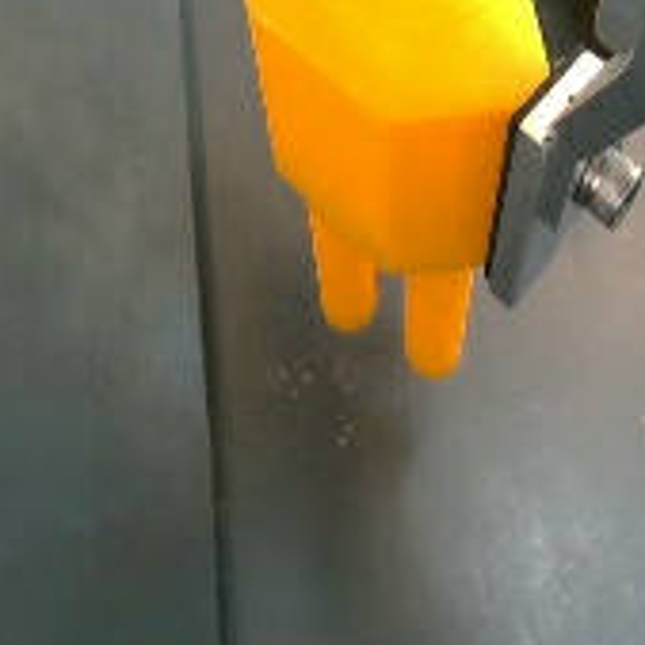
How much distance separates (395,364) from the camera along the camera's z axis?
0.825 ft

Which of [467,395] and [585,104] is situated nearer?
[585,104]

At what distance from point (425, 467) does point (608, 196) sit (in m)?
0.141

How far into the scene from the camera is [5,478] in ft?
0.601

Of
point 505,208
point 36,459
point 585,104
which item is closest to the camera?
point 585,104

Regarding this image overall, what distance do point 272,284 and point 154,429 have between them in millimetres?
75

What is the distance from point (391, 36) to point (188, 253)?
0.159 metres

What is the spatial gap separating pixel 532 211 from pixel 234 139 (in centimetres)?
21.7

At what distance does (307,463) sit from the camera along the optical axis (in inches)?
9.40

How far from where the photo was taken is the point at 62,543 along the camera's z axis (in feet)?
0.612

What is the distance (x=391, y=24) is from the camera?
0.124 metres

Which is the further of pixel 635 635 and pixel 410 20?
pixel 635 635

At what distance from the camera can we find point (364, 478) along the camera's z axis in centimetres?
23.4

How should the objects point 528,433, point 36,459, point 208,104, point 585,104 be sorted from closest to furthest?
point 585,104 → point 36,459 → point 528,433 → point 208,104

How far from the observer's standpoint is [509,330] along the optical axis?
25.3 cm

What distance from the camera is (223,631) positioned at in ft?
0.716

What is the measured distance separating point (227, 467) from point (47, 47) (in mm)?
152

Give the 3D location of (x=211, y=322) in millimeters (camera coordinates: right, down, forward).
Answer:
(-48, 0, 266)

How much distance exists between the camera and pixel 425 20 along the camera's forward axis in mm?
124

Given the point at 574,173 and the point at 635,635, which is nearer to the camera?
the point at 574,173

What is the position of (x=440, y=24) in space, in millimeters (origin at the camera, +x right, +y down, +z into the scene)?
(25, -48, 123)

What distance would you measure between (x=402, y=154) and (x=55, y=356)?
14.0 centimetres

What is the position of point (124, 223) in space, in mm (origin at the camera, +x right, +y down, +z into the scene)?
(-79, -30, 246)
